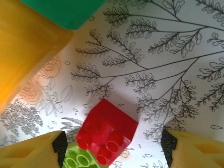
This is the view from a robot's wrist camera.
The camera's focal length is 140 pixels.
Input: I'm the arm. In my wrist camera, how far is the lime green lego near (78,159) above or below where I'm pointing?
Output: down 38 mm
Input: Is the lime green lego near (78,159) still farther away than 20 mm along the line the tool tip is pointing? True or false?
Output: false
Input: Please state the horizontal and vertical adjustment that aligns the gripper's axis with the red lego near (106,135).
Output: left 5 mm, then up 3 mm
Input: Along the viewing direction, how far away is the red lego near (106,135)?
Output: approximately 90 mm
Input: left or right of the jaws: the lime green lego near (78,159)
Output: left
